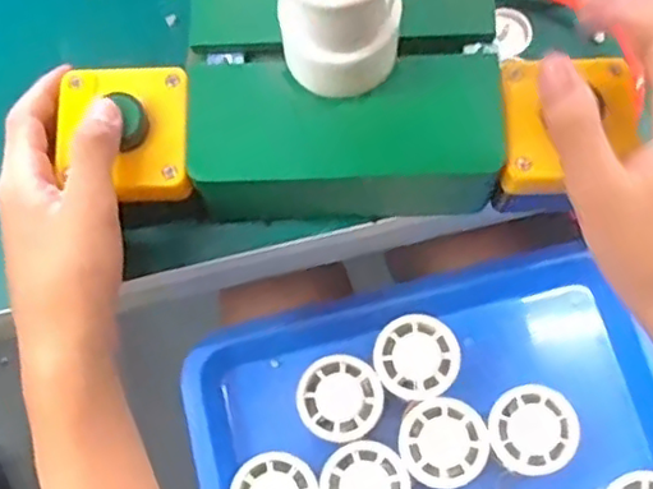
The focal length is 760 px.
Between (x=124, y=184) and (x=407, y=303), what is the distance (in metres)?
0.245

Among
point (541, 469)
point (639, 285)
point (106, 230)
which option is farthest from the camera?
point (541, 469)

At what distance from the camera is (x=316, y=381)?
1.669 ft

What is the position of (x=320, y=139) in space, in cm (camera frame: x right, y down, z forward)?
(-0.3, -5.5, 40.5)

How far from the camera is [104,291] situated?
369mm

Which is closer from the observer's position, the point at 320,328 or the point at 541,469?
the point at 541,469

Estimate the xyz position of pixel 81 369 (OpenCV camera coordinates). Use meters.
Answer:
(-0.115, 0.059, 0.354)

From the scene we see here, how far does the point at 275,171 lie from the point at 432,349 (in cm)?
18.3

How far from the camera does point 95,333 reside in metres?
0.362

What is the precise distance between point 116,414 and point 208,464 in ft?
0.532

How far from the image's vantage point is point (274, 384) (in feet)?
1.791

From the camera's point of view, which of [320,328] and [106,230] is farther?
[320,328]

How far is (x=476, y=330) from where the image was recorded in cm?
55.7

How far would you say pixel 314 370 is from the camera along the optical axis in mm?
512

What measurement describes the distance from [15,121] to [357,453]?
0.939 ft

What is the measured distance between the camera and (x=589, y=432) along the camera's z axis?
541 mm

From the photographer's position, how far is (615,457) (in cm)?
53.4

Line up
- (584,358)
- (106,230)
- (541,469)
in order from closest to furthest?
(106,230)
(541,469)
(584,358)

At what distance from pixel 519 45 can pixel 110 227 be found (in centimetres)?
26.5

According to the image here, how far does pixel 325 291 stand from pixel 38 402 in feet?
0.986

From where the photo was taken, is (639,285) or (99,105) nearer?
(639,285)

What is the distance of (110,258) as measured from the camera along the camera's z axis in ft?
1.222

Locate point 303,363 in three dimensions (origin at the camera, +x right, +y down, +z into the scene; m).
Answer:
(-0.017, 0.087, 0.554)
